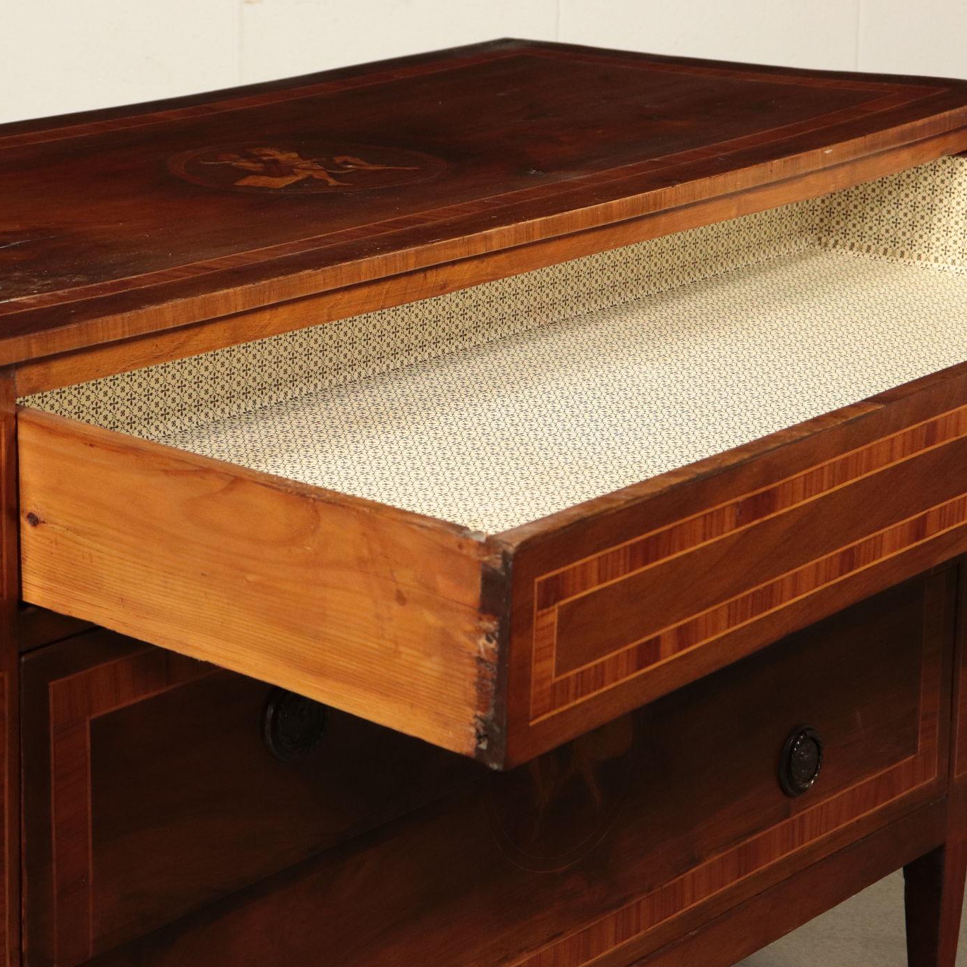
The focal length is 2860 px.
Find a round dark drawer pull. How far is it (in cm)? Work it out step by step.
Position in the image: (292, 725)
Edges: (289, 762), (295, 692)
Size in the image = √((295 − 289)² + (762 − 692)²) = 70 px
Physical size ≈ 5.8 cm
Depth = focal length × physical size / size in the image = 2860 × 5.8 / 70 = 237.0 cm
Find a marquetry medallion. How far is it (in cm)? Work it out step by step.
Position in the image: (303, 166)
Edges: (168, 166), (446, 166)
Size in the image = 446 − 168 = 278 px
Physical size ≈ 26.4 cm
Depth = focal length × physical size / size in the image = 2860 × 26.4 / 278 = 271.6 cm
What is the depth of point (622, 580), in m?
2.00
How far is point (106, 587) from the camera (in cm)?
210.6
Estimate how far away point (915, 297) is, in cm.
300.8
